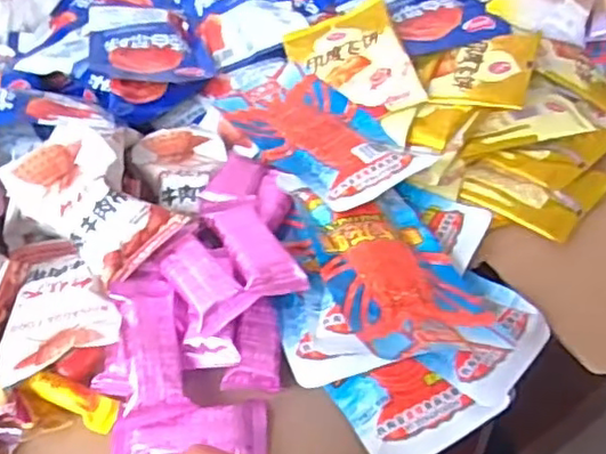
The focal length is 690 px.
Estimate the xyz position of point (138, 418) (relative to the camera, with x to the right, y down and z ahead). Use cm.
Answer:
(-10.2, 11.9, 42.0)

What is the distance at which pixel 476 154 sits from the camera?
0.60m

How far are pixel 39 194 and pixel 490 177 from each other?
1.199ft

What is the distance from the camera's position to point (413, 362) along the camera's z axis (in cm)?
46.2

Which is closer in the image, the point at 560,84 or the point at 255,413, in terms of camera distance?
the point at 255,413

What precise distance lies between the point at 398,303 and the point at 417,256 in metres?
0.06

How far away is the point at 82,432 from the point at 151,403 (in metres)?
0.05

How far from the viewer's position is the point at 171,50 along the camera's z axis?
2.262 ft

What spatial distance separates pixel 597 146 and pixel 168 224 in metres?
0.38

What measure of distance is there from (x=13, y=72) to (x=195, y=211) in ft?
0.92

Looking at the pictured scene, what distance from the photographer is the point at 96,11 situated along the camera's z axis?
0.74 meters

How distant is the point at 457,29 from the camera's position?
26.12 inches

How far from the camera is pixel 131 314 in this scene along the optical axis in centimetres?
44.5

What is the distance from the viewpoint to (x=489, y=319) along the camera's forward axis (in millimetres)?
459

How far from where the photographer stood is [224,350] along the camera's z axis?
0.45 metres

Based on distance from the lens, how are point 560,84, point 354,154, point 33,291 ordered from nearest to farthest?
point 33,291 → point 354,154 → point 560,84

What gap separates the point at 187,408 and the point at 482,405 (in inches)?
7.37

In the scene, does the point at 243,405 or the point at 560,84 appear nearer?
the point at 243,405

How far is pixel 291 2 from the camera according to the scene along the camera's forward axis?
2.445 ft

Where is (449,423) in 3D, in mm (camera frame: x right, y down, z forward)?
(91, 124, 437)

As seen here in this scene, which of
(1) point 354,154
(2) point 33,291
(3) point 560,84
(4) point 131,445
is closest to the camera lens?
(4) point 131,445

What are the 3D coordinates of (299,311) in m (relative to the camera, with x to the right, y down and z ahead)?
(-0.003, 0.059, 0.481)
